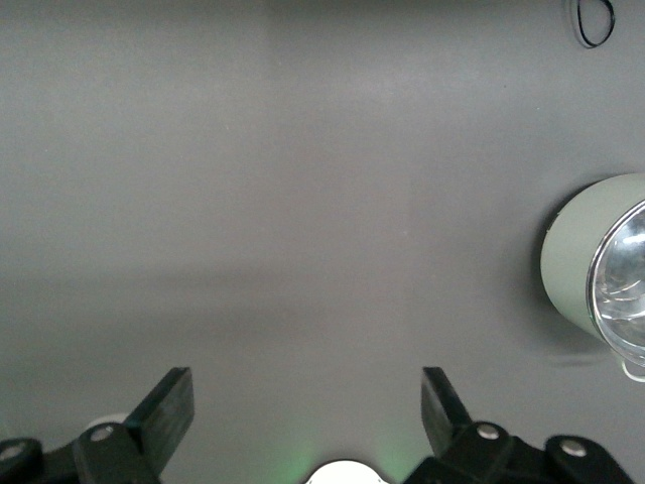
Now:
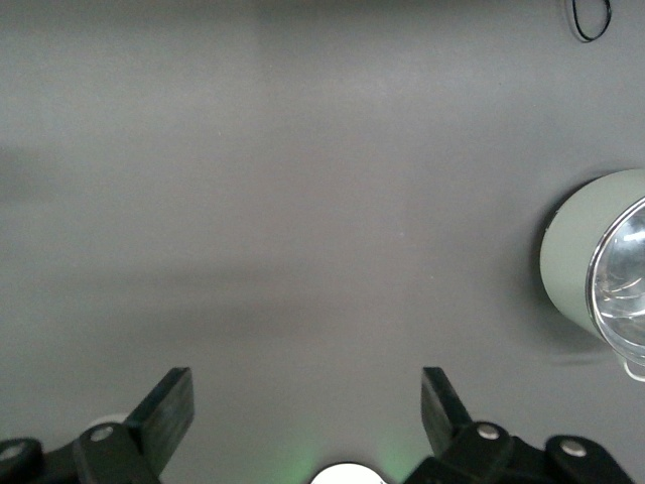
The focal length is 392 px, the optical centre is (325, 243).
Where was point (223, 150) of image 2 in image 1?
[230, 146]
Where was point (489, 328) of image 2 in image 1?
[489, 328]
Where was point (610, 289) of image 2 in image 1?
[608, 292]
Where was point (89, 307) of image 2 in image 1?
[91, 299]
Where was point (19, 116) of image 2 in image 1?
[28, 107]
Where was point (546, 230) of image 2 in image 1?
[547, 231]
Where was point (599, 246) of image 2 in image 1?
[599, 248]
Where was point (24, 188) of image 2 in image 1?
[30, 178]
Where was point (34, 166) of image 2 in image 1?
[41, 157]
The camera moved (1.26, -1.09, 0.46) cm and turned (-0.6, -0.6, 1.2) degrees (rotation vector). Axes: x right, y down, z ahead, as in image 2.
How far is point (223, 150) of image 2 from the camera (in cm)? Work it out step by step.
Match in image 1: (230, 146)
Lens distortion: small
With the camera's turn undone = (230, 146) rotated by (0.6, 0.6, -1.2) degrees = (232, 144)
Parallax in x = 232 - 223 = 9 px, too small to triangulate
Depth ~ 56.6 cm
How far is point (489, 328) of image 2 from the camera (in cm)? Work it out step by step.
Match in image 1: (489, 328)
Lens distortion: small
With the camera's turn undone = (489, 328) rotated by (0.6, 0.6, -1.2) degrees = (495, 321)
Parallax in y = 321 - 328 = -7 px, too small to triangulate
Depth ~ 63.0 cm
